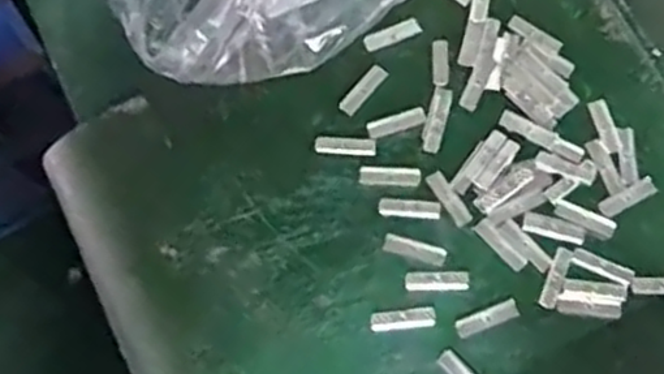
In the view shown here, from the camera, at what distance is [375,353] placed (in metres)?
0.406

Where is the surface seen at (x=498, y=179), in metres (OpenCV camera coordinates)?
(0.083, -0.004, 0.423)

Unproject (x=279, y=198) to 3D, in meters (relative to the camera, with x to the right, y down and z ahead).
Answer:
(-0.026, 0.006, 0.436)

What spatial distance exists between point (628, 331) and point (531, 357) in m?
0.048

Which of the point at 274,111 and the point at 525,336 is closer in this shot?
the point at 525,336

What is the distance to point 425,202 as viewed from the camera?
427 mm

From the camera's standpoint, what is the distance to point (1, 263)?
49.94 inches

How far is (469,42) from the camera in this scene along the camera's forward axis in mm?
448

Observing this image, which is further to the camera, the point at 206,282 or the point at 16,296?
the point at 16,296

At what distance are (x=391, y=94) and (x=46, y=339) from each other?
953mm

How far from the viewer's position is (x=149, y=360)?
421 millimetres

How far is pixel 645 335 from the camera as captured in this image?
39.2 centimetres

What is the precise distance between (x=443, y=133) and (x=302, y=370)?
137 mm

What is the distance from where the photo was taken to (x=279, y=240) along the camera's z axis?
0.429m

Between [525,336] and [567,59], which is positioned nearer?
[525,336]

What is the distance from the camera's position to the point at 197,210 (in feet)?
1.427

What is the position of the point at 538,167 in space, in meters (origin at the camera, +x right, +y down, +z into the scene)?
(0.103, -0.010, 0.423)

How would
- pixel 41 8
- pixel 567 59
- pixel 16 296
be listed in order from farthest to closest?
pixel 16 296 > pixel 41 8 > pixel 567 59

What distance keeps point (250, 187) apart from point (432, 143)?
0.094m

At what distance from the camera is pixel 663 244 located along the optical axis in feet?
1.327

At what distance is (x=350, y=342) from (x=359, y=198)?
0.072m

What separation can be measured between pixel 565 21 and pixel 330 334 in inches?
8.11

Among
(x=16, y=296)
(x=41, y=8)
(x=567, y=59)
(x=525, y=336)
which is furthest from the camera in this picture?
(x=16, y=296)
